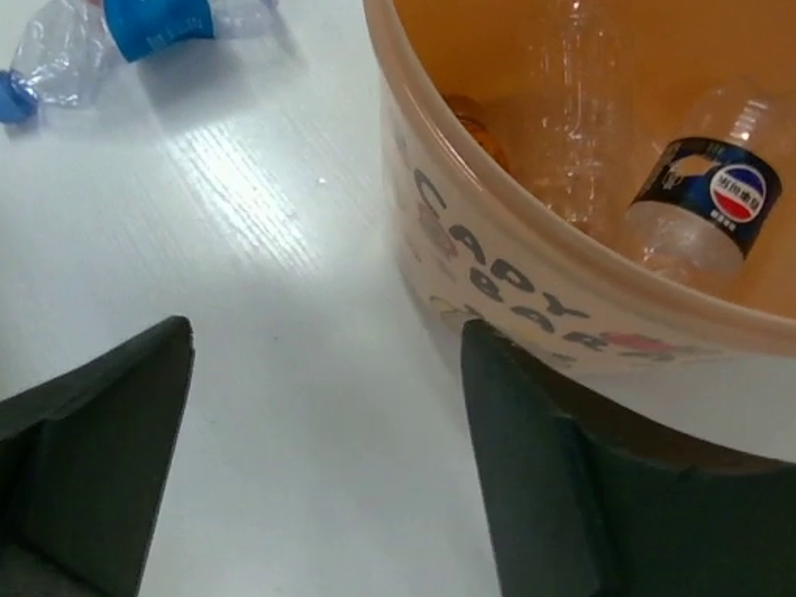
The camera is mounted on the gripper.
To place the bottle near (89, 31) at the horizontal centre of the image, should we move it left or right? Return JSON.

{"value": "right"}

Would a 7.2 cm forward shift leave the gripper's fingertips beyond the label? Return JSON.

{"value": false}

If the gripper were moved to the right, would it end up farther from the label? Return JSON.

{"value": false}

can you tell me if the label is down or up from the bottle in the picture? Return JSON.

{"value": "down"}

